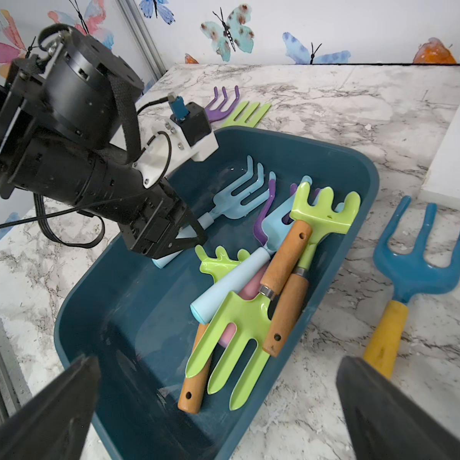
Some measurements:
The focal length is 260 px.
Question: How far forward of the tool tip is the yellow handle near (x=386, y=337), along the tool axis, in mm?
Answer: 100 mm

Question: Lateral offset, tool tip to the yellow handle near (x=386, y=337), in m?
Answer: Right: 0.152 m

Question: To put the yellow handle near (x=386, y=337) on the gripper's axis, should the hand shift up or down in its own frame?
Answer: Down

